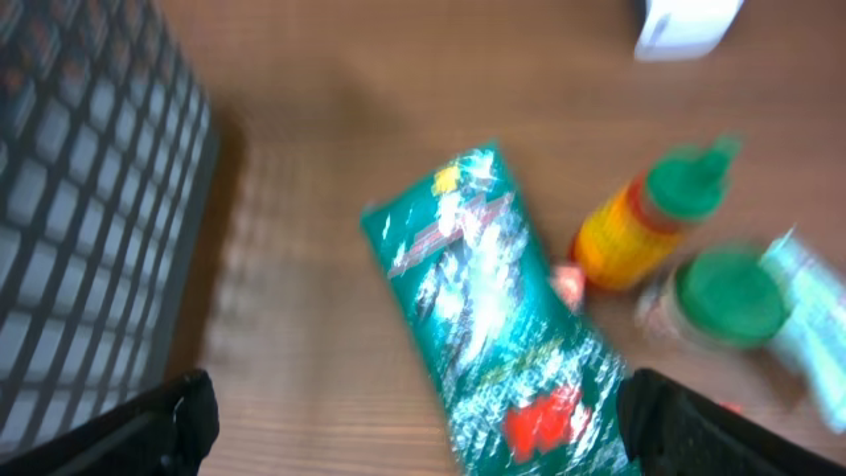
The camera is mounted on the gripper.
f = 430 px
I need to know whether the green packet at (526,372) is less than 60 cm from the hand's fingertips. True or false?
True.
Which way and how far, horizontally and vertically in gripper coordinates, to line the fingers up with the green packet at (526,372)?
Right: 7.4 cm, down: 15.0 cm.
